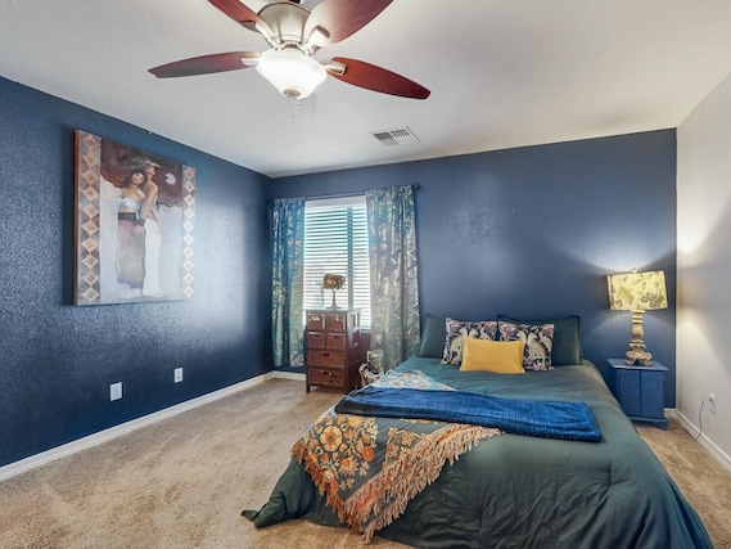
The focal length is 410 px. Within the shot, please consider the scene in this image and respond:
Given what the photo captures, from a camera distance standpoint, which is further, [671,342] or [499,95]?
[671,342]

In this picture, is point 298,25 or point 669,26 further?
point 669,26

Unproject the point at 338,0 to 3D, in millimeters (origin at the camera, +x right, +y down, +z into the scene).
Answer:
(-97, -963, 1425)

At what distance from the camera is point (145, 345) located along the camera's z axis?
3.42 meters

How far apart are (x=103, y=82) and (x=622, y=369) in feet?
14.3

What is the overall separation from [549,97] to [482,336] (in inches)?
75.3

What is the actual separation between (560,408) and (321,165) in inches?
135

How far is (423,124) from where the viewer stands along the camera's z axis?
3.40 meters

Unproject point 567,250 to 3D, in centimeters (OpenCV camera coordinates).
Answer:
(188, -23, 389)

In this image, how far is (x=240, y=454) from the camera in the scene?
2820 millimetres

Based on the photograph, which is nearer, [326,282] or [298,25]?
[298,25]

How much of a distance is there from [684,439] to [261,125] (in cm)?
408

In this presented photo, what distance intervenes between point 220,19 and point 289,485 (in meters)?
2.37

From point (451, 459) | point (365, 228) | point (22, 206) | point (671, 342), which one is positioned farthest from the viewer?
point (365, 228)

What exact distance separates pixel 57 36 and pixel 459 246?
11.6 feet

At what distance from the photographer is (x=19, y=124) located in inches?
102

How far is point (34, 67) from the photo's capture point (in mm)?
2390

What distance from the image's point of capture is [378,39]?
218cm

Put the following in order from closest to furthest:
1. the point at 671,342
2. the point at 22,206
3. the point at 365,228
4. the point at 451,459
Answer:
the point at 451,459, the point at 22,206, the point at 671,342, the point at 365,228

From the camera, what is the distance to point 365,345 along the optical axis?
4621mm

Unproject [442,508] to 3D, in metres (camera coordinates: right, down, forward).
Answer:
(0.35, 1.06, 1.86)

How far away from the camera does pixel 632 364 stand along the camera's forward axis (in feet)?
11.2

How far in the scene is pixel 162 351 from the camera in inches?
141
